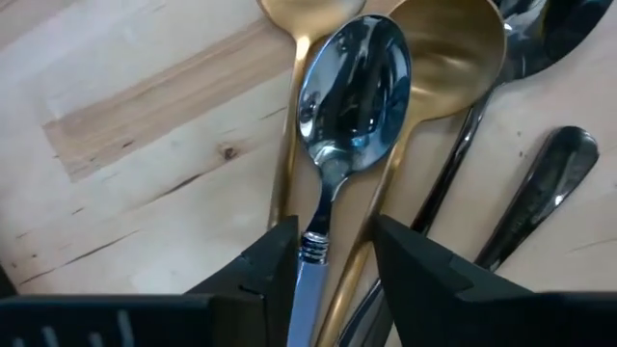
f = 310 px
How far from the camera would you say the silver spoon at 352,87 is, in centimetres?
9.2

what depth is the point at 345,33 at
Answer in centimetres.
9.1

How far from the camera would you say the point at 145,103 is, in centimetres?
11.2

